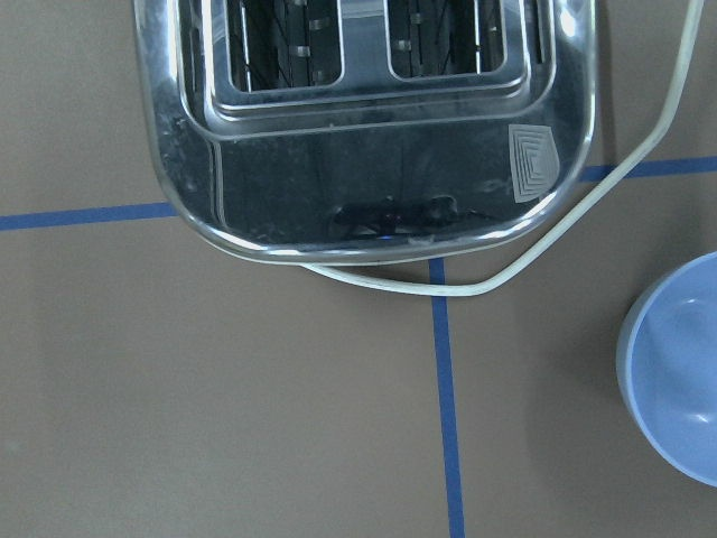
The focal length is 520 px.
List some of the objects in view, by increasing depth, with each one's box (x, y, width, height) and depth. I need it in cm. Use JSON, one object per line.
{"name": "silver toaster", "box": [134, 0, 462, 265], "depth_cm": 17.8}
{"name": "light blue bowl", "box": [617, 252, 100, 234], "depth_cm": 34.5}

